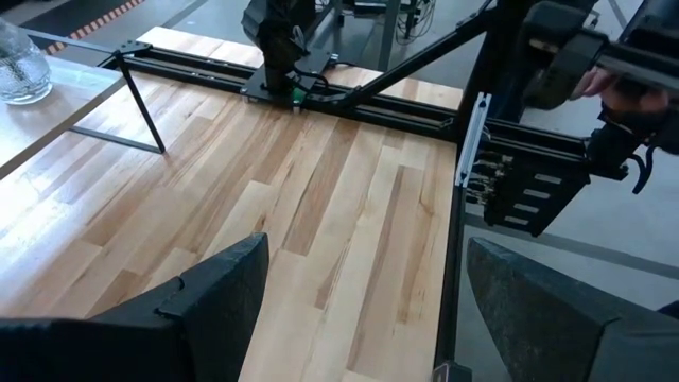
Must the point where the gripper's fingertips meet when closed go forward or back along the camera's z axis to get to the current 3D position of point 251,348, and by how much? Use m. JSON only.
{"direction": "forward", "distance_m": 0.279}

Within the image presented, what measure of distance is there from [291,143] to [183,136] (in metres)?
0.192

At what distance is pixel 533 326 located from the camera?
0.249ft

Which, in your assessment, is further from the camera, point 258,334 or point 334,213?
point 334,213

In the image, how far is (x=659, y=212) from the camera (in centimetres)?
170.1

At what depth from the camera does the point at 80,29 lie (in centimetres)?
242.3

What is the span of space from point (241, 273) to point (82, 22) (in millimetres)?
3307

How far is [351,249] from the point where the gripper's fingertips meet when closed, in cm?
37.4

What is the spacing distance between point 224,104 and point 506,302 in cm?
67.5

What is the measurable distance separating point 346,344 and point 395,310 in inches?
2.92

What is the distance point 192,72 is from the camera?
0.711 m

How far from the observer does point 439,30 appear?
2556mm

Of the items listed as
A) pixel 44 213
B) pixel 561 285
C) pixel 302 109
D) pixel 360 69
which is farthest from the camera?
pixel 360 69

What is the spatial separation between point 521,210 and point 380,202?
341 mm

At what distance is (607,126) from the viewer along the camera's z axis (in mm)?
568

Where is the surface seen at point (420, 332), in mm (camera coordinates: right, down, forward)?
(95, 167, 410)

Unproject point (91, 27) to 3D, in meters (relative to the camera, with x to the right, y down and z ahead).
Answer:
(-1.806, -1.204, 2.454)

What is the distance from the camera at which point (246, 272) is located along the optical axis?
0.086 meters

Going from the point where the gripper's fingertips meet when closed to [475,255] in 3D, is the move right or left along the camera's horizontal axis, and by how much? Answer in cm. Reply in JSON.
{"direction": "right", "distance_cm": 2.9}

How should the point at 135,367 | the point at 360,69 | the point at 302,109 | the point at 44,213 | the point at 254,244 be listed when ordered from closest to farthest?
1. the point at 135,367
2. the point at 254,244
3. the point at 44,213
4. the point at 302,109
5. the point at 360,69

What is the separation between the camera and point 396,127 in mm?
648

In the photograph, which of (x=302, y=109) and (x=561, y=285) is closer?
(x=561, y=285)

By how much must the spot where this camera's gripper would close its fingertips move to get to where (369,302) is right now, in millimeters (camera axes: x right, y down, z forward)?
(25, 118, 321)

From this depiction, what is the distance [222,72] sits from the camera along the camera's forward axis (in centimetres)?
72.9

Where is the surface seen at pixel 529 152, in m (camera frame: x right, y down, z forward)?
(0.335, -0.074, 0.609)

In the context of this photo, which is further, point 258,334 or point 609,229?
point 609,229

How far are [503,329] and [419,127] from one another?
0.581 metres
